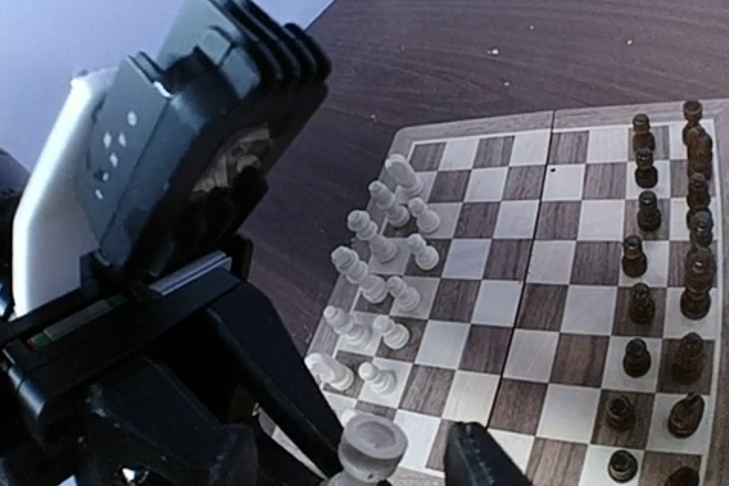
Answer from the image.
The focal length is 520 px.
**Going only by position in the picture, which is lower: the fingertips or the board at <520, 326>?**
The fingertips are lower in the picture.

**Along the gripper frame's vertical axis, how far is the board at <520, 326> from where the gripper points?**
Move 11 centimeters down.

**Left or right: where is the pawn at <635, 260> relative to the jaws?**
From what I can see, right.

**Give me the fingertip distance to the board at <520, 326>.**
It's 22 centimeters.

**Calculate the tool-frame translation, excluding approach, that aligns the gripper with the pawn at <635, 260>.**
The gripper should go 16 centimeters right and 6 centimeters down.

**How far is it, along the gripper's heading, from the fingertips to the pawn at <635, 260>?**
Approximately 15 centimeters.

